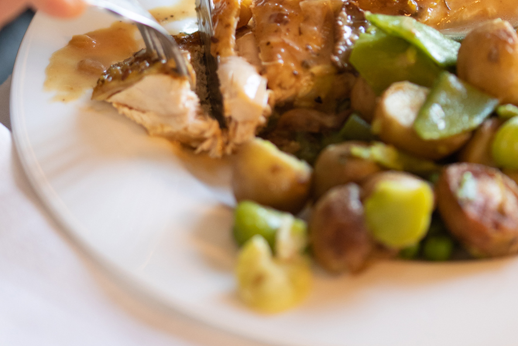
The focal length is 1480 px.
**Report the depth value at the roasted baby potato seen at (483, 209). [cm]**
Its depth is about 39 cm.

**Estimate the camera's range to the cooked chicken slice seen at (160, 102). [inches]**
Estimated at 17 in.

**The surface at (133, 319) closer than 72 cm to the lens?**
yes

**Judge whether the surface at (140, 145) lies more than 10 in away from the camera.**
yes

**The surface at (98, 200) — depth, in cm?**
Its depth is about 41 cm.

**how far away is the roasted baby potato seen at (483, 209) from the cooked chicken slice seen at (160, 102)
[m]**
approx 0.10 m

